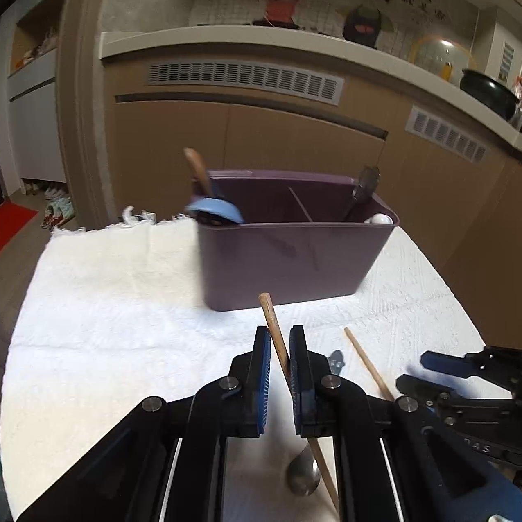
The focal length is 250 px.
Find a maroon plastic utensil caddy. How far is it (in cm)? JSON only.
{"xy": [288, 256], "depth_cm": 23.5}
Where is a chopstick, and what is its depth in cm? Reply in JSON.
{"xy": [372, 369], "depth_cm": 24.4}
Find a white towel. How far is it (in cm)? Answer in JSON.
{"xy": [115, 325], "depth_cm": 22.0}
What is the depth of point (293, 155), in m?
0.697
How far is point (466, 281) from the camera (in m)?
0.716
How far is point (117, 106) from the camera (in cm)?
61.3
